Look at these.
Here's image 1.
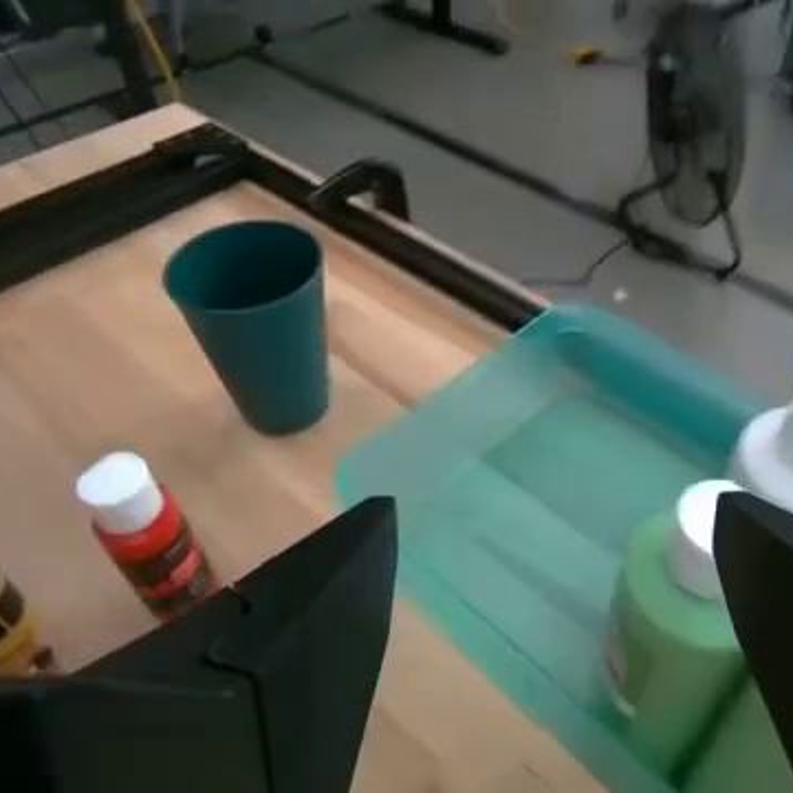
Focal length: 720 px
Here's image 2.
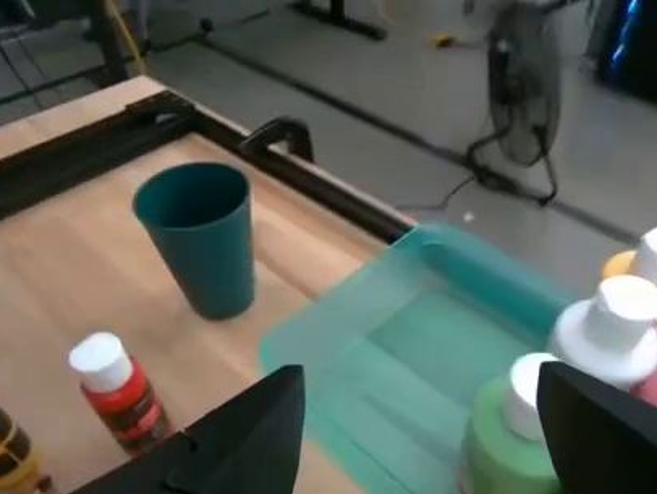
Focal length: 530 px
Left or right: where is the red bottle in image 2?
left

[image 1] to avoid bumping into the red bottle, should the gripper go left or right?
right

